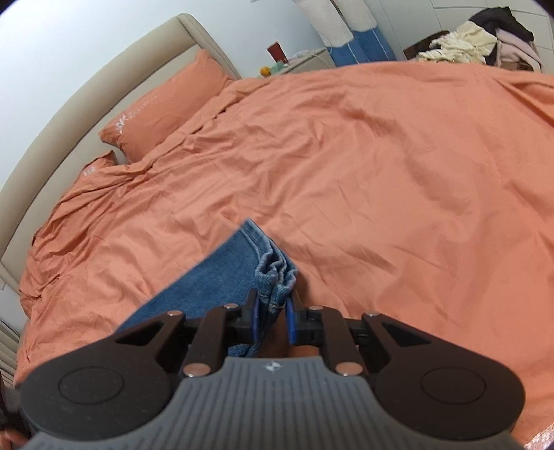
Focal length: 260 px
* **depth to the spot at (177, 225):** 425 mm
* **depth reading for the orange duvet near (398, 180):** 239 mm
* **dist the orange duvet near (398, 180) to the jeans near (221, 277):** 211 mm
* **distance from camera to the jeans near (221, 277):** 266 mm
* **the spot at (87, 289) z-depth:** 500 mm
